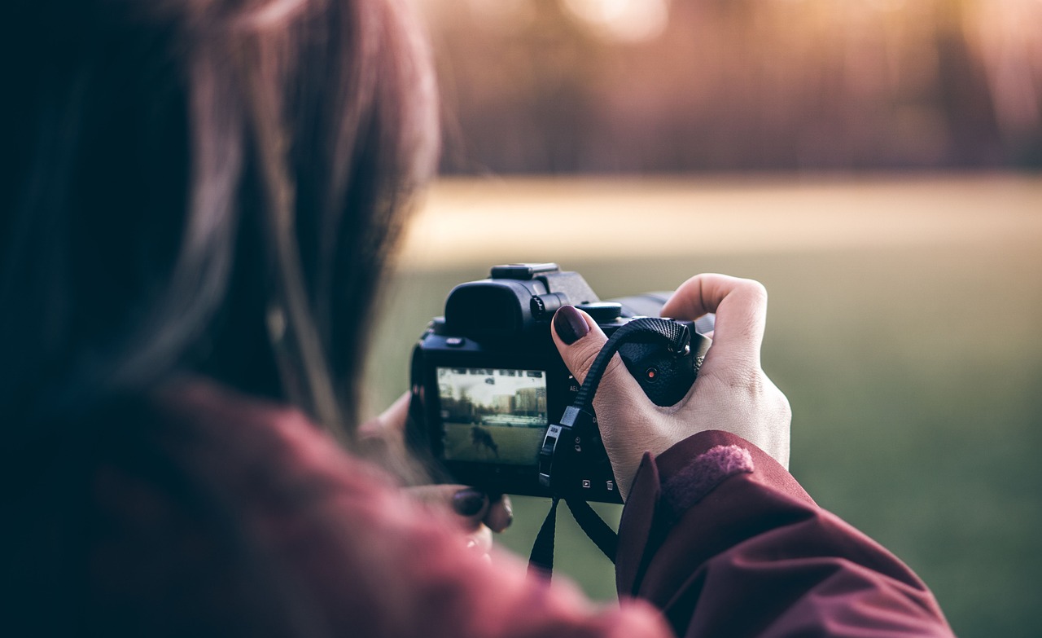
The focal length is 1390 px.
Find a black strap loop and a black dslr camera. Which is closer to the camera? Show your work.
Black strap loop: at (584, 405), depth ≈ 56.2 cm
Black dslr camera: at (525, 380), depth ≈ 62.6 cm
Depths: 56.2 < 62.6
Answer: black strap loop
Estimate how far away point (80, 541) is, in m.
0.368
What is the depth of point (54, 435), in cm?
37.4
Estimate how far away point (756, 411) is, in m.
0.571
